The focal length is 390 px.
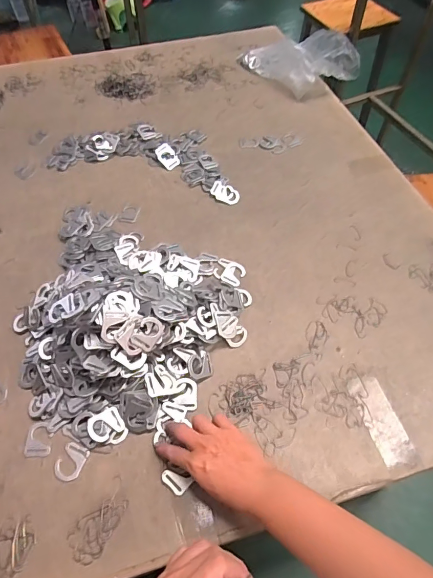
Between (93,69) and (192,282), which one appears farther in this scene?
(93,69)

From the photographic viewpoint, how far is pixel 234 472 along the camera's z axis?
42.4 centimetres

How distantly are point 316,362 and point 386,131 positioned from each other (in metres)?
1.793

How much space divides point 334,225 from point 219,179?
25.0 cm

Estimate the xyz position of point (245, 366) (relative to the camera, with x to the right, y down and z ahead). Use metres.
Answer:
(0.044, 0.115, 0.581)

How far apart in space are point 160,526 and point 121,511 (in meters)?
0.051

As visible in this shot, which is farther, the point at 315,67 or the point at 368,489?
the point at 315,67

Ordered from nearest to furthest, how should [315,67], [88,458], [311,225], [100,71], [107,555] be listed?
[107,555], [88,458], [311,225], [315,67], [100,71]

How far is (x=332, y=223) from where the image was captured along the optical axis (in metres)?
0.729

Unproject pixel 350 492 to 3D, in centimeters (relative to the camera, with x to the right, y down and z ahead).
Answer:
(16.6, 25.3, 48.6)

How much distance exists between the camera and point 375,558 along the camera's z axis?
321mm

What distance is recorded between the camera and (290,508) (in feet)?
1.235

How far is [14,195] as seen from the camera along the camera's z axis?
786 mm

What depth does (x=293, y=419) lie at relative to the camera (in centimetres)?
53.5

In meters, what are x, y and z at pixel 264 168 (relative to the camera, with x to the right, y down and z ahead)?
(0.101, -0.253, 0.823)

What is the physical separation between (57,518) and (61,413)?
12.5cm

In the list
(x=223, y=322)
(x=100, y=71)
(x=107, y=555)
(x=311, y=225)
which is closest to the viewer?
(x=107, y=555)

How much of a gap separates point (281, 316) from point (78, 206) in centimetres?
45.1

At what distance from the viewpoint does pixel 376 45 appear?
5.458ft

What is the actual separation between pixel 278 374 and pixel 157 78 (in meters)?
0.845

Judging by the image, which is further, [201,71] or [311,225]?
[201,71]

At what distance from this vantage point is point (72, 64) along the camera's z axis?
106.0 centimetres

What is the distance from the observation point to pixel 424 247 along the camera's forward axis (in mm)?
700
